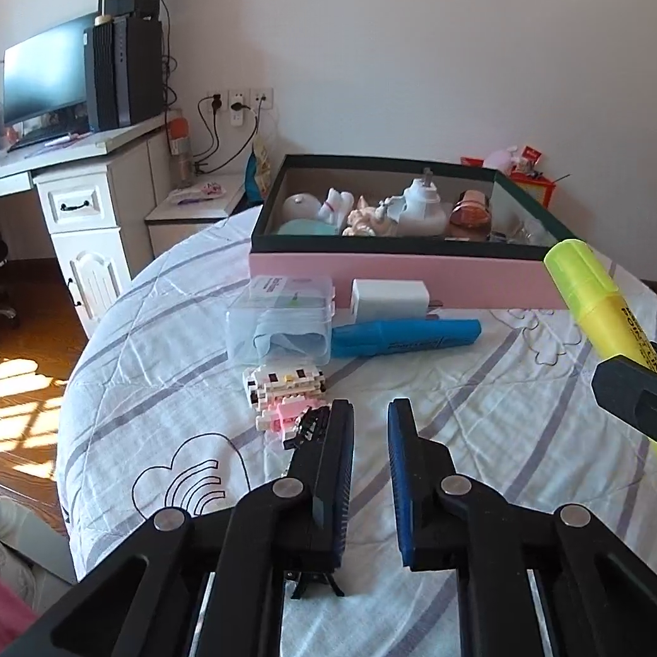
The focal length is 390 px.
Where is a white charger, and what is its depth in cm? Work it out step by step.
Location: (372, 298)
Opposite edges: (351, 301), (429, 301)
Size in pixels = 429 - 351 = 78 px
Real size ~ 5.2 cm
Depth = focal length * real size / size in pixels = 390 * 5.2 / 78 = 26.0 cm
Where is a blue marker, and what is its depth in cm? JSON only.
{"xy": [383, 335], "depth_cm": 24.6}
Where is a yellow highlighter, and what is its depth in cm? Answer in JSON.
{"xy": [589, 292], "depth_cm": 12.1}
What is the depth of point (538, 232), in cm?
37.8
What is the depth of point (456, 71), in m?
1.22
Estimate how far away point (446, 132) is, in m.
1.36
